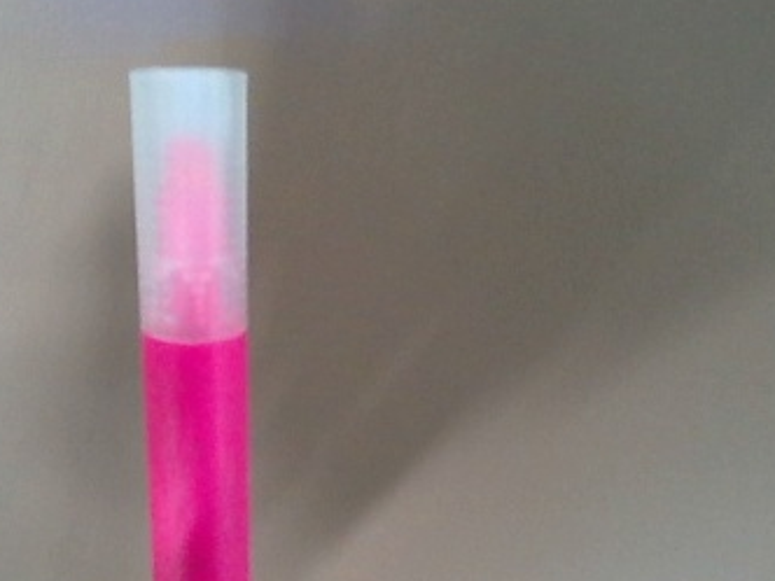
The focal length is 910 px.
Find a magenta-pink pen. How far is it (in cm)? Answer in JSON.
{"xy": [187, 108], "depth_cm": 11.8}
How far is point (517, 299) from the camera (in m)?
0.189
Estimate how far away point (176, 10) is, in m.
0.155
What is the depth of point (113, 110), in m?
0.162
